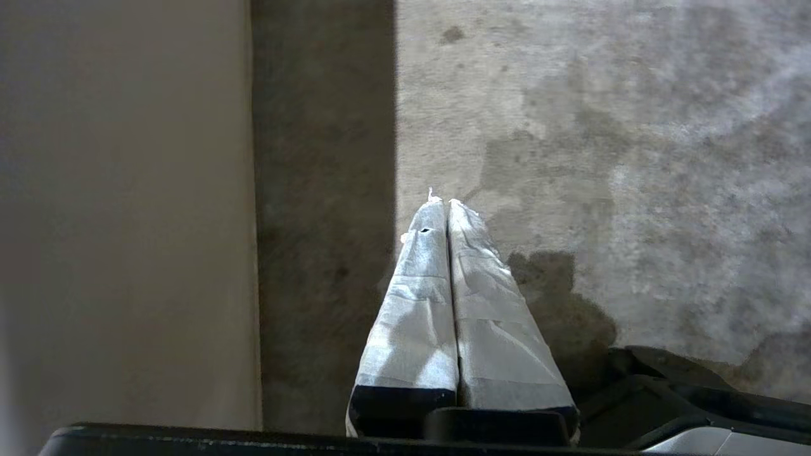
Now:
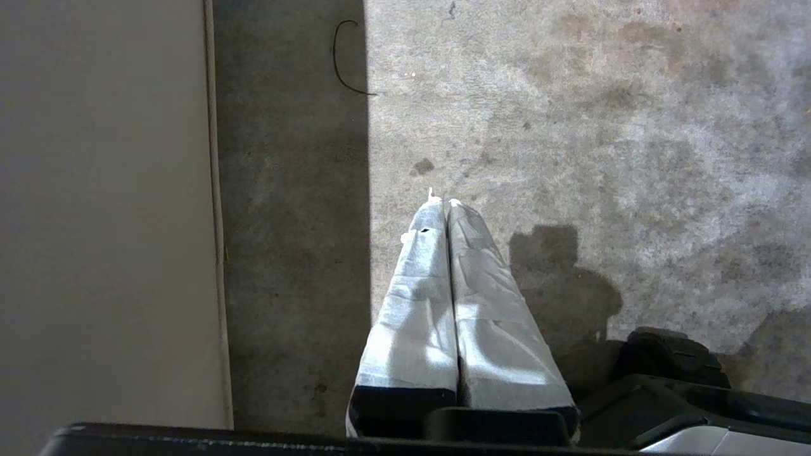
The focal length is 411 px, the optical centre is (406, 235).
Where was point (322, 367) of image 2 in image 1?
[344, 249]
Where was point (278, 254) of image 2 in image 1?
[300, 127]
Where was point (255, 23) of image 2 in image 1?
out of view
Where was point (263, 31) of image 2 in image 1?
out of view
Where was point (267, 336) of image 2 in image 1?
[288, 215]
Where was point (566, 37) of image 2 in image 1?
out of view
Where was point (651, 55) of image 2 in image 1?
out of view
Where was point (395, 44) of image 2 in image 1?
out of view
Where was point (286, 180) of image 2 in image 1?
[310, 47]
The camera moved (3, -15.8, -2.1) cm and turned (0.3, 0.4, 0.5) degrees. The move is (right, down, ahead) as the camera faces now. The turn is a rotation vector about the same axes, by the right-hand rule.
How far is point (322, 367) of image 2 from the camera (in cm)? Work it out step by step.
In image 1: (344, 249)
Lens distortion: small
Corrected for the turn = (344, 249) rotated by (-0.3, -0.4, -0.5) degrees = (341, 252)
Disparity in y = 252 − 367 = -115 px
Pixels from centre = 252 − 235 = 17 px
Depth = (focal length × move down − pixels from centre × move ahead) / disparity = (411 × (-15.8) − 17 × (-2.1)) / (-115) = (-6493.8 − (-35.7)) / (-115) = -6458.1 / (-115) = 56.2 cm
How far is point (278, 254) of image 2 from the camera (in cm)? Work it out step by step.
In image 1: (300, 127)
Lens distortion: small
Corrected for the turn = (300, 127) rotated by (-0.3, -0.4, -0.5) degrees = (296, 130)
Disparity in y = 130 − 254 = -124 px
Pixels from centre = 130 − 235 = -105 px
Depth = (focal length × move down − pixels from centre × move ahead) / disparity = (411 × (-15.8) − (-105) × (-2.1)) / (-124) = (-6493.8 − 220.5) / (-124) = -6714.3 / (-124) = 54.1 cm
